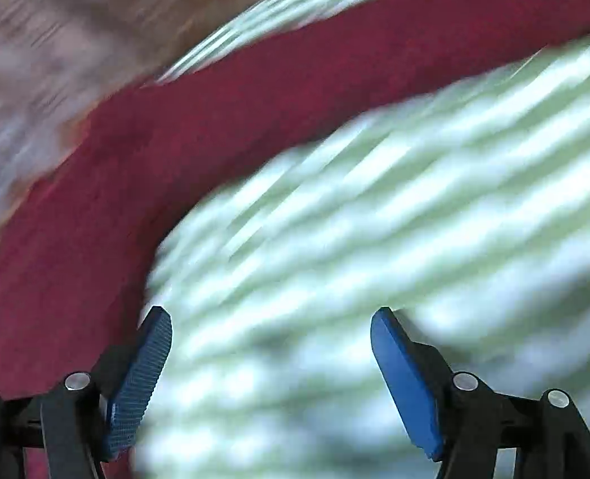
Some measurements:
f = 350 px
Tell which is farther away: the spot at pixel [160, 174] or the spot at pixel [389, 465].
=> the spot at pixel [160, 174]
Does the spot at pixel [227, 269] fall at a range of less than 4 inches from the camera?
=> no
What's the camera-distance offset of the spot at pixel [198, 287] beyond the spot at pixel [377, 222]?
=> 1.4 inches
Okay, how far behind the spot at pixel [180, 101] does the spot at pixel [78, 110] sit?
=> 6.7 inches
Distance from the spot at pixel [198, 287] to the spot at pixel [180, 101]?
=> 7.2 inches
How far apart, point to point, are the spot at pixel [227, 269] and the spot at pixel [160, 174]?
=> 4.6 inches
